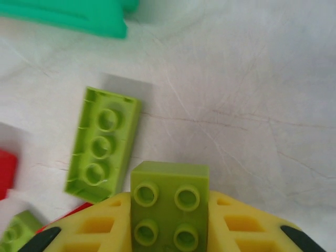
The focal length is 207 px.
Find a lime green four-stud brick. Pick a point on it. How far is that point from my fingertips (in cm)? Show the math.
Where the fingertips would meet: pixel (168, 204), depth: about 9.3 cm
Lime green four-stud brick: pixel (169, 210), depth: about 7.5 cm
Forward = object depth - fingertip depth = 7.5 - 9.3 = -1.8 cm
Right of the fingertips: about 0.0 cm
Down from the fingertips: about -0.4 cm
Total distance = sqrt(forward^2 + right^2 + down^2) = sqrt((-1.8)^2 + 0.0^2 + (-0.4)^2) = 1.8 cm
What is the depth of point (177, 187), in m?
0.07
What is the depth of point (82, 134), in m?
0.12
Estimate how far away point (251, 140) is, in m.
0.11
